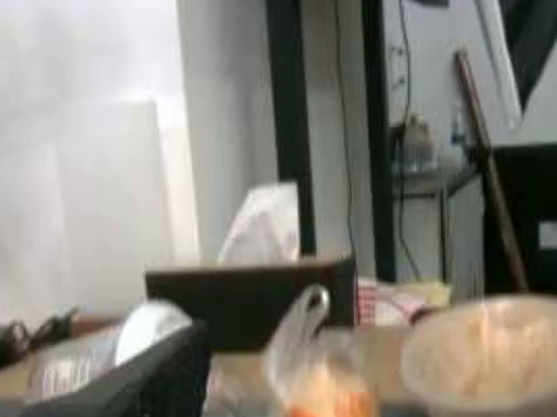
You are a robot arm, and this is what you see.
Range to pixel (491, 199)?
~257.9 cm
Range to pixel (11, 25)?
~99.9 cm
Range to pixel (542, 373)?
~48.2 cm
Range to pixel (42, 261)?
~102.0 cm
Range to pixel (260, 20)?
~108.3 cm
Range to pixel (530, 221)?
~256.0 cm
